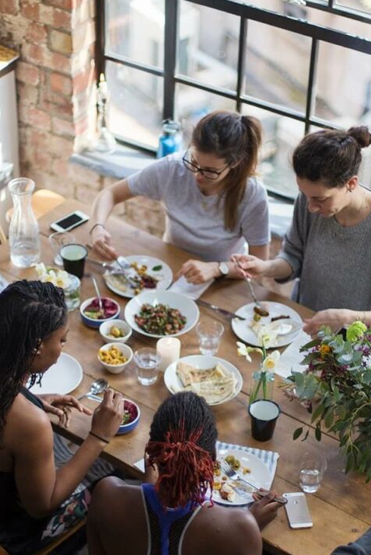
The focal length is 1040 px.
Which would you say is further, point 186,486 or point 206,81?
point 206,81

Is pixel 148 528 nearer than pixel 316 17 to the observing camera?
Yes

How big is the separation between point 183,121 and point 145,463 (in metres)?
2.42

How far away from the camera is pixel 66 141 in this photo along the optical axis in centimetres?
495

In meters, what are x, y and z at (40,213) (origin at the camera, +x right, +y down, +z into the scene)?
(-0.68, -0.30, 4.89)

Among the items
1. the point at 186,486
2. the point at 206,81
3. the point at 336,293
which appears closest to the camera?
the point at 186,486

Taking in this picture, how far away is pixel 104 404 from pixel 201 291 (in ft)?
2.50

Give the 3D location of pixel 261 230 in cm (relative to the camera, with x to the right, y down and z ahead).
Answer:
(27, -17, 378)

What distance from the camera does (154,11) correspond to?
464cm

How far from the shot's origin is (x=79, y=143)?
497 cm

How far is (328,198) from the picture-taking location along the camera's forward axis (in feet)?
11.0

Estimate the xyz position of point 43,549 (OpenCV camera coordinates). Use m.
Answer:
(-0.42, 0.81, 3.04)

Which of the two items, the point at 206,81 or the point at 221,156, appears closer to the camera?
the point at 221,156

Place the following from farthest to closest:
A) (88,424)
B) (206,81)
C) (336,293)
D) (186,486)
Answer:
(206,81) > (336,293) > (88,424) > (186,486)

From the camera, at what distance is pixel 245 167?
3.64m

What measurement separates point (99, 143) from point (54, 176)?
0.32m

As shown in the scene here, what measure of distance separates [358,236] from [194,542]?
1402 millimetres

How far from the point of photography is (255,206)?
375 centimetres

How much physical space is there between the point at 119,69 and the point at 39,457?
101 inches

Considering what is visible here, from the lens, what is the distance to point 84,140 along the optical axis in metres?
4.99

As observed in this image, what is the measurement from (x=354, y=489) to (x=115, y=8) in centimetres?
272

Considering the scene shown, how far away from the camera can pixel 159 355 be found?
10.5 ft

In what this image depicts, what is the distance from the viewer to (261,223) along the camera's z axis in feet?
12.4
